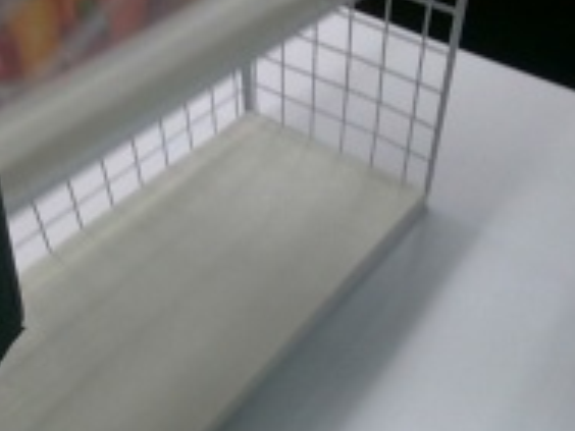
Query: Give an estimate of the distance between the point at 185,203 and the point at 194,206. I need it in centimeters. Leave out the unit.
Result: 0.7
Query: Which one is more distant from the lens: the point at 194,206 or the point at 328,383?
Result: point at 194,206
Query: Could you estimate how far the point at 552,184 is from the camera? I need it in centimeters. Leave out the unit.
Result: 46.3
Query: Give me the range from the camera to the point at 114,362. I need it in centimeters. Leave out the unit.
Result: 33.6
